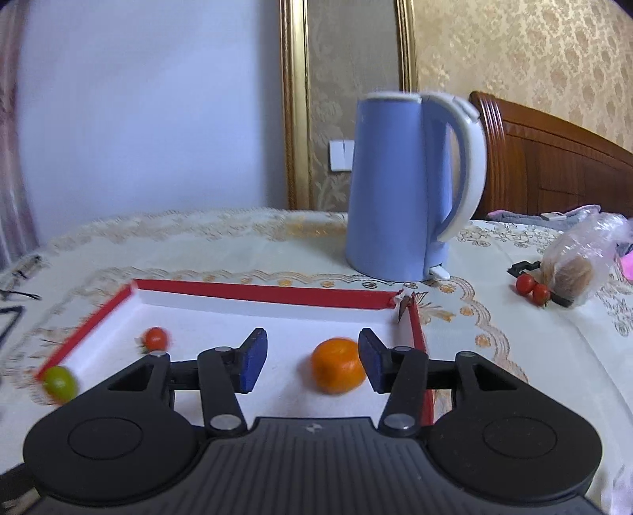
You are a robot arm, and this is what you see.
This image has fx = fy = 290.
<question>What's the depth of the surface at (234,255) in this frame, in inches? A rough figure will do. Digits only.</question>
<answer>18</answer>
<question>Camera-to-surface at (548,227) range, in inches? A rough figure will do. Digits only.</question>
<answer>30</answer>
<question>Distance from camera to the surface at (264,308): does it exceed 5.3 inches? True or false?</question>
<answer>true</answer>
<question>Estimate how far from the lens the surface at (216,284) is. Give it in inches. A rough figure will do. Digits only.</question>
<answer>12</answer>
